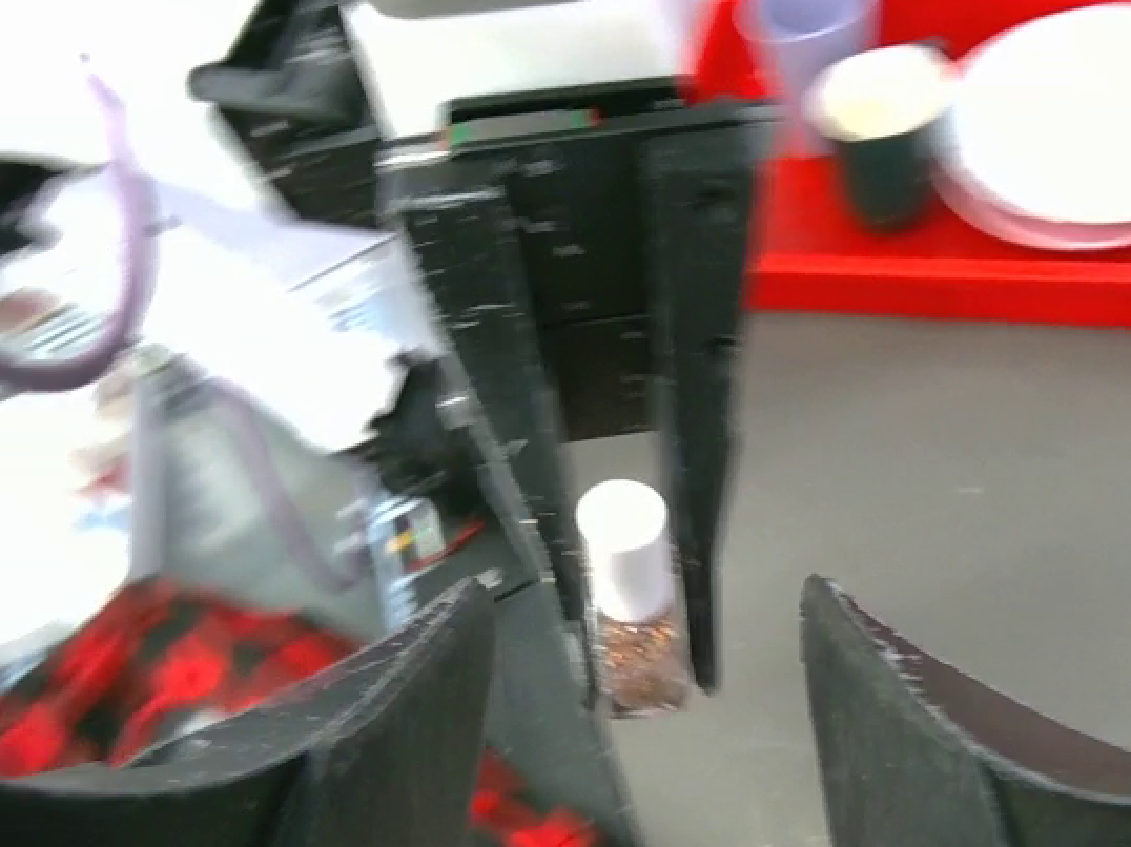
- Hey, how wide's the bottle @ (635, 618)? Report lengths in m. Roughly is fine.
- 0.02 meters
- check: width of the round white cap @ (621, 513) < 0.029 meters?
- Yes
